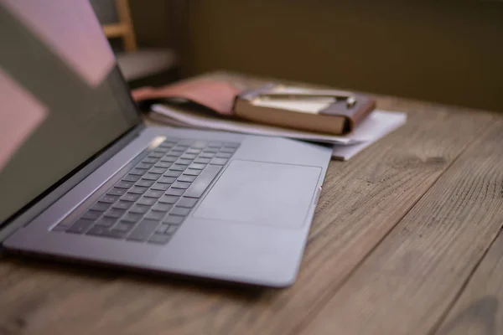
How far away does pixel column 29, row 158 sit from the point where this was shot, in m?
0.661 metres.
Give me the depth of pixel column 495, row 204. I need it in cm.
69.9 centimetres.
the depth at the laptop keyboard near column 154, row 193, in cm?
67.5 centimetres.
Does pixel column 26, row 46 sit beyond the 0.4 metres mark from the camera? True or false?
True.
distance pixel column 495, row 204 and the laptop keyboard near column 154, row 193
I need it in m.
0.330 metres.
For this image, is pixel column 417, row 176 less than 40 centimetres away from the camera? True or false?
False.
